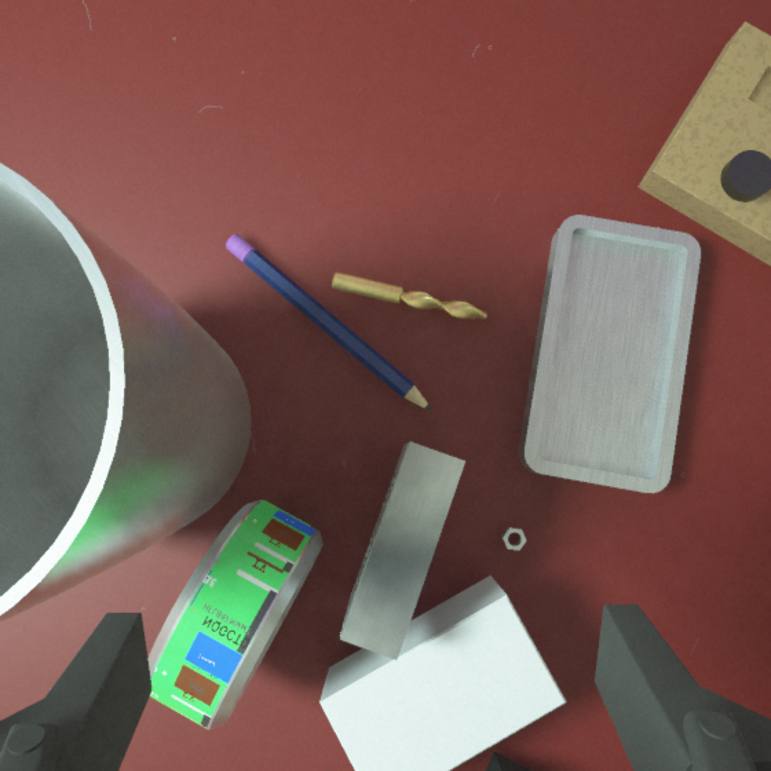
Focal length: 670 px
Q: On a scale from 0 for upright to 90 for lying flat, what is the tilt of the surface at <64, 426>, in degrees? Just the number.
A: 90
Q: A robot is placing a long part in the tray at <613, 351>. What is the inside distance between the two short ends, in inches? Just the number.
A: 4
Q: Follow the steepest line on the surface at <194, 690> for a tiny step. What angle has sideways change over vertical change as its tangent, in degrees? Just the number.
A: 61
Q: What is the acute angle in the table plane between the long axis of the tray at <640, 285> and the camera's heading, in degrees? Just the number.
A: 13
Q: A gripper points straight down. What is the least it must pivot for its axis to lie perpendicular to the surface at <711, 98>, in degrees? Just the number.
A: 0
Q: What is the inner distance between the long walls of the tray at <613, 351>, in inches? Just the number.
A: 2
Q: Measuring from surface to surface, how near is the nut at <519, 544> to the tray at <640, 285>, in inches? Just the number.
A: 1
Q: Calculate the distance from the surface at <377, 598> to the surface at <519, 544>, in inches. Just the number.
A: 4
